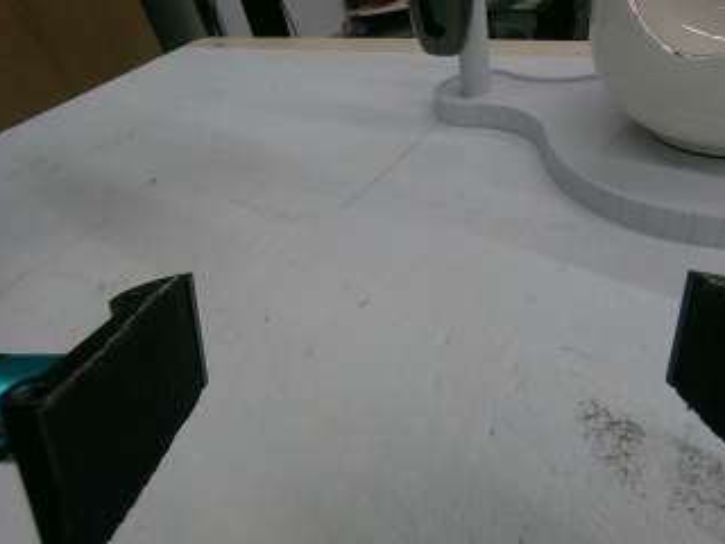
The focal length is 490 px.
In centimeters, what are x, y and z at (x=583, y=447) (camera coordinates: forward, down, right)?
(14.7, 5.4, 6.7)

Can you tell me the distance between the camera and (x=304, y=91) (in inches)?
16.89

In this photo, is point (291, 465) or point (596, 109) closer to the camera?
point (291, 465)

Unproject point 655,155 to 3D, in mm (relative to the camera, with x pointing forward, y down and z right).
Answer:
(225, -55, 138)

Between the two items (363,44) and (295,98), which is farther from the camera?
(363,44)

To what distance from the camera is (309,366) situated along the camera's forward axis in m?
0.20

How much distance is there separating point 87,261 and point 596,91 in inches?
12.46

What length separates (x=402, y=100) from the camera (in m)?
0.37

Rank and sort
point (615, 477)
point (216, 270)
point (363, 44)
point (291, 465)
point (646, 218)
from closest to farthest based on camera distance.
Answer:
point (615, 477) → point (291, 465) → point (646, 218) → point (216, 270) → point (363, 44)

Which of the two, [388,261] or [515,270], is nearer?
[515,270]

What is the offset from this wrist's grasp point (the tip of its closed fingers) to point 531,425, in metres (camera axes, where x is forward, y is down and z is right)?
(0.044, 0.043, 0.041)

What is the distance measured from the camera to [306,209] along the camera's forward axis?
0.928ft

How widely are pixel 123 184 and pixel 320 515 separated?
30.3 centimetres

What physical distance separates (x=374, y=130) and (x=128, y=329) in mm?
292

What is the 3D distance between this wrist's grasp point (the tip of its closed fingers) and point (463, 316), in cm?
9.0

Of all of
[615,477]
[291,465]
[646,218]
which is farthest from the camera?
[646,218]

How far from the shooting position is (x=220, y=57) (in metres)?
0.58

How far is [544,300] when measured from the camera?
193 millimetres

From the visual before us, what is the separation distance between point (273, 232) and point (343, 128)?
0.12 m

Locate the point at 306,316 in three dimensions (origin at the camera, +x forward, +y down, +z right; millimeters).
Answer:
(218, 19, -24)

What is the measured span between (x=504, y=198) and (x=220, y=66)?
0.42 m

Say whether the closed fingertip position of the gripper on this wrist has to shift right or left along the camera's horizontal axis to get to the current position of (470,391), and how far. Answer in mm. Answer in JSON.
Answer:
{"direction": "right", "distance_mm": 24}

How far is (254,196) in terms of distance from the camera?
1.011 ft

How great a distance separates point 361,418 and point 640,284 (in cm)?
11.9

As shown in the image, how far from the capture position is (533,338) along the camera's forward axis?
181 mm

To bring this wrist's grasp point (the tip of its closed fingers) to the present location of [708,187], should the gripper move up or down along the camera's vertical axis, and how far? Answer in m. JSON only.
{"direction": "up", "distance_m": 0.042}

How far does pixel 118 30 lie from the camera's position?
178.5 centimetres
